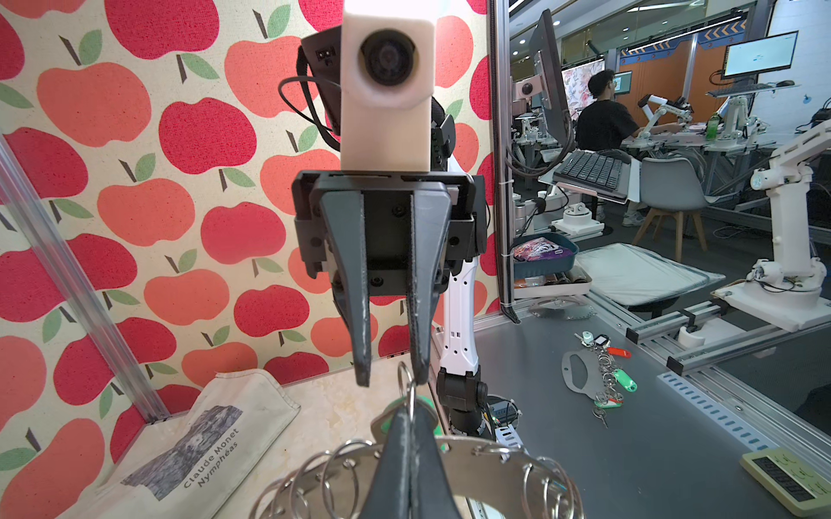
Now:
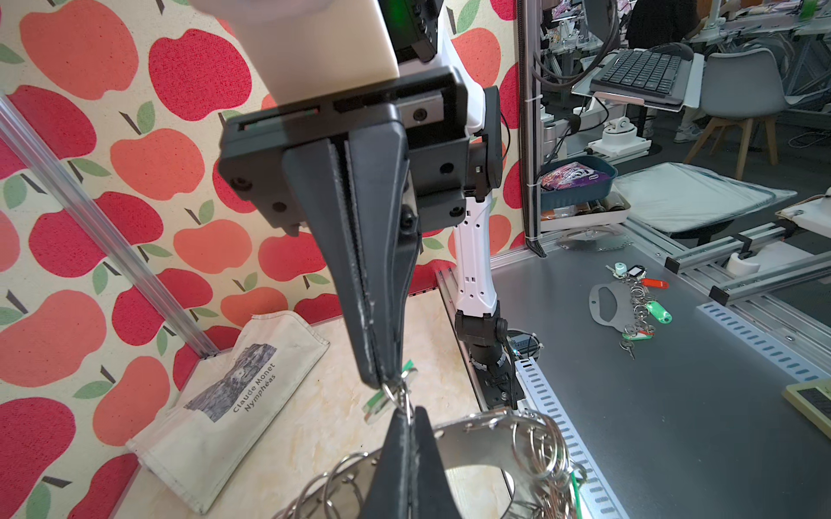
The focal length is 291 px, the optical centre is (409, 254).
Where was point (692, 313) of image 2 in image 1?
[654, 382]
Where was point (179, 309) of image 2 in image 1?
[133, 364]
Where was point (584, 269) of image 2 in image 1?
[555, 336]
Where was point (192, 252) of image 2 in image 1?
[163, 301]
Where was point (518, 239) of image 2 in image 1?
[494, 305]
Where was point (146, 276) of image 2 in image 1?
[104, 324]
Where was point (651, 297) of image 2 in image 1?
[617, 366]
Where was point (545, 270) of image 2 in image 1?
[519, 335]
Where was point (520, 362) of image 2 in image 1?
[499, 430]
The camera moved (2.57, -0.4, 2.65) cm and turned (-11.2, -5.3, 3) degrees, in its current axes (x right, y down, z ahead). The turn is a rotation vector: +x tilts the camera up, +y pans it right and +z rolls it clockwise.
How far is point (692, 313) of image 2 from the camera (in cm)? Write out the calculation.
Match in image 1: (654, 382)
Lens distortion: small
With the camera's turn undone = (654, 382) rotated by (11.2, 5.3, -3) degrees = (691, 313)
Parallax in x = 691 - 692 = -1 px, too small to triangulate
Estimated depth ≈ 56.5 cm
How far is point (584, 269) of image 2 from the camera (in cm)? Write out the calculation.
Match in image 1: (555, 336)
Lens distortion: small
With the camera's turn undone = (555, 336) rotated by (11.2, 5.3, -3) degrees = (588, 271)
Parallax in x = 588 - 584 = 4 px, too small to triangulate
Estimated depth ≈ 73.3 cm
